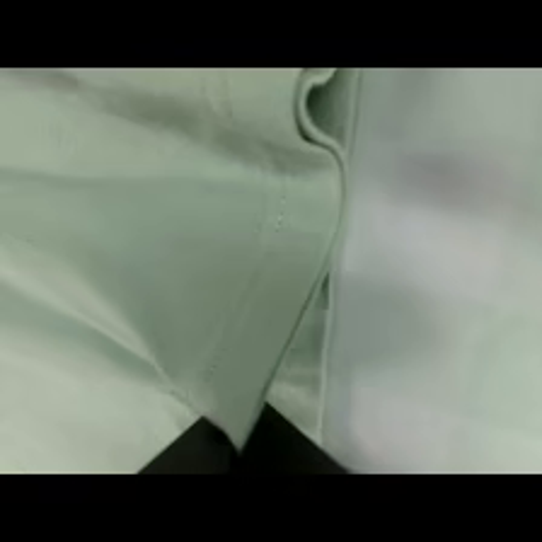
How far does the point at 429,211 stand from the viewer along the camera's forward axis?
152 mm

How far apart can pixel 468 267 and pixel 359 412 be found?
72 millimetres

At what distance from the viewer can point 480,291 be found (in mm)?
157

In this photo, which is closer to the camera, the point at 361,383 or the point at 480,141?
the point at 480,141

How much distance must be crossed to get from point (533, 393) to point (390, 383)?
4.3cm

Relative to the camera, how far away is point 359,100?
14.5 cm

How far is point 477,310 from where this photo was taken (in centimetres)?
16.0

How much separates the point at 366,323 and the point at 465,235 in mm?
44

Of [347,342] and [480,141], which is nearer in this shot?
[480,141]

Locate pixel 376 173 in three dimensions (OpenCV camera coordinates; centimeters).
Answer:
(3.9, -3.6, 15.4)

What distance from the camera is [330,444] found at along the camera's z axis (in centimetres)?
21.4

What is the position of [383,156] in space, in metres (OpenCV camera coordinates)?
(0.040, -0.039, 0.150)

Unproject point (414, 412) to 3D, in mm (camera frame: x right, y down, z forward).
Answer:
(61, 38, 190)

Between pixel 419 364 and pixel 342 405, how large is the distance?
1.43 inches

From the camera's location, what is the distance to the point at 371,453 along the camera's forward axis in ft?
0.686

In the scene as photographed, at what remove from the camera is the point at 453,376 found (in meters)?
0.175

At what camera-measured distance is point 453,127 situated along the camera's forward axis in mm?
138

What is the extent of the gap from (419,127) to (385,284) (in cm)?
4.9

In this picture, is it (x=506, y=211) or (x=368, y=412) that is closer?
(x=506, y=211)

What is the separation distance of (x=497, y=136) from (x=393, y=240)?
3.9 centimetres

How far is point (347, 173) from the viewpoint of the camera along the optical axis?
0.158m
